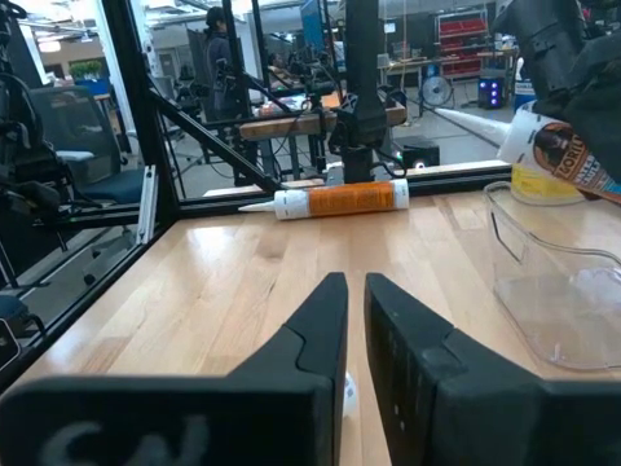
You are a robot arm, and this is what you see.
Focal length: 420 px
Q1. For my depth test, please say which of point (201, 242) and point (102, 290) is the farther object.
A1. Point (201, 242) is further away.

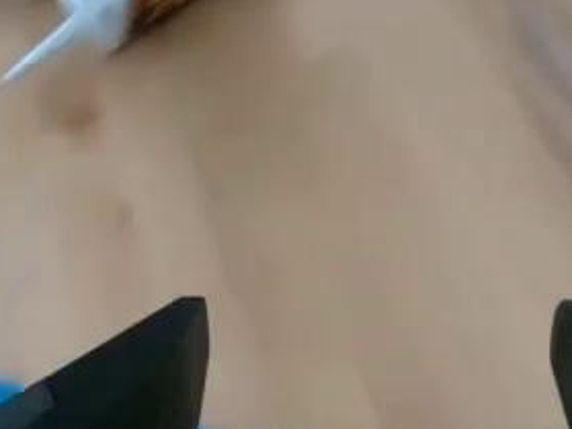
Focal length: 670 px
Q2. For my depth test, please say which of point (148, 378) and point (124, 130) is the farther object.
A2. Point (124, 130) is further away.

